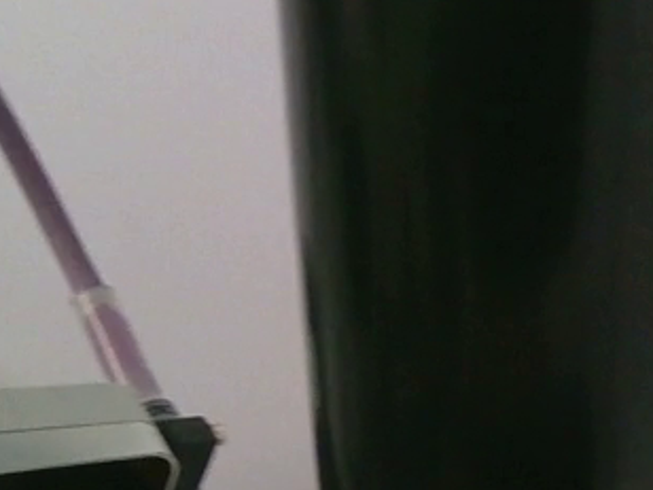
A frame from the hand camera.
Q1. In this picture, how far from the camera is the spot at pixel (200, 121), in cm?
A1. About 60.9 cm.

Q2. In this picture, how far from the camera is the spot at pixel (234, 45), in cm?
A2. About 60.6 cm.

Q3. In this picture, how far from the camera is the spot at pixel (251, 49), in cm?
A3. About 61.1 cm.

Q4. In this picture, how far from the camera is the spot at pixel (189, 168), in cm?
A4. About 61.3 cm.

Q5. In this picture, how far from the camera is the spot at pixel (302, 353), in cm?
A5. About 66.5 cm.

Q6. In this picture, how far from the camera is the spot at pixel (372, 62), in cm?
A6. About 5.3 cm.

